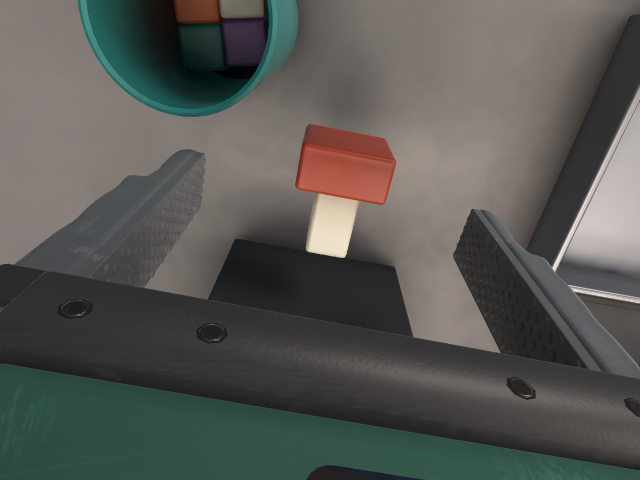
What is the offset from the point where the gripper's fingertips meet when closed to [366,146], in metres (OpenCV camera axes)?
(0.014, -0.027, 0.008)

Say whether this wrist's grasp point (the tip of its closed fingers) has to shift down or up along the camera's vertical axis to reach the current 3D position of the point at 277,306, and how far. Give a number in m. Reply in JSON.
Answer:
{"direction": "down", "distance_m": 0.049}

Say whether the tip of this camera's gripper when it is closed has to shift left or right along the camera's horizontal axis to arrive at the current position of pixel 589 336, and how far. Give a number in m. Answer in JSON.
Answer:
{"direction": "right", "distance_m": 0.061}

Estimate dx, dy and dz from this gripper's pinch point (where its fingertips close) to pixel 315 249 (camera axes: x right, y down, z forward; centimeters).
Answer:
(-0.9, 1.8, 2.6)

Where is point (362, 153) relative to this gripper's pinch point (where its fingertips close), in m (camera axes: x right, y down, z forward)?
(0.011, -0.022, -0.003)

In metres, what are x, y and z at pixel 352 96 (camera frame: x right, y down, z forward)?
(0.019, -0.082, 0.252)

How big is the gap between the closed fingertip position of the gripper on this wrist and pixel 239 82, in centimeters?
9.6

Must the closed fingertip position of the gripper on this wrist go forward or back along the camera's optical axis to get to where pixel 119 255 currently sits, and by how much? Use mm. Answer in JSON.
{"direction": "back", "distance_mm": 79}

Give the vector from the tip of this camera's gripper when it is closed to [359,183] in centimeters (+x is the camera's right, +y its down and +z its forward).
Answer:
(1.0, -1.0, 0.1)

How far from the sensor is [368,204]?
11.06 inches

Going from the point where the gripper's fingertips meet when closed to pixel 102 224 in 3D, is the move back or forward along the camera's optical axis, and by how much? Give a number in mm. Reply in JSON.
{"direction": "back", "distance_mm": 75}

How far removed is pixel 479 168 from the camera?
0.269m

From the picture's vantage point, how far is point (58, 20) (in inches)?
9.40

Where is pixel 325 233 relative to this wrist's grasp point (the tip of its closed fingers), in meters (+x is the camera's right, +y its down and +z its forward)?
(-0.004, 0.011, 0.023)

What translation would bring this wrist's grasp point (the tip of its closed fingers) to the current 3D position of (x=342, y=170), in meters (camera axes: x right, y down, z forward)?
(0.003, -0.015, -0.001)

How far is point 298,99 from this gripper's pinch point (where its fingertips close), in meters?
0.098

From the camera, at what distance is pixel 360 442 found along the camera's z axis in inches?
2.17

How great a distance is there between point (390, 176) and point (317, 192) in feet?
0.103

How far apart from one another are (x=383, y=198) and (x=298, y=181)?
0.121ft

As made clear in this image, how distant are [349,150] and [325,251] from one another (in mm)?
53
